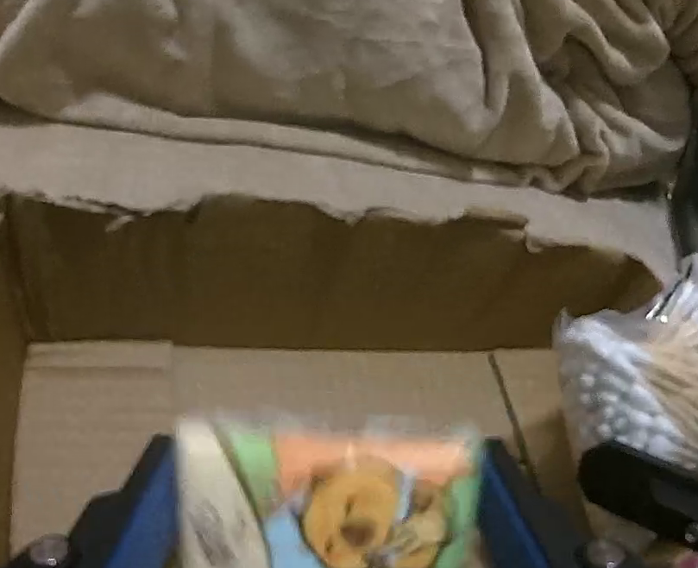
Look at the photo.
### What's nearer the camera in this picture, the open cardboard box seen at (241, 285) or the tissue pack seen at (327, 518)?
The tissue pack is nearer.

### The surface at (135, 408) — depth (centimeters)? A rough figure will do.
Its depth is about 16 cm.

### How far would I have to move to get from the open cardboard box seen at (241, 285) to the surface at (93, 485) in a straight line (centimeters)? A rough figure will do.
I get 8 cm.

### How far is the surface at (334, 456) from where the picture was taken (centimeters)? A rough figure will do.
Maybe 10 cm.

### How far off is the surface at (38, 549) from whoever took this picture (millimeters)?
67 mm or so.

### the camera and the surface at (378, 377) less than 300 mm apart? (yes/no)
yes

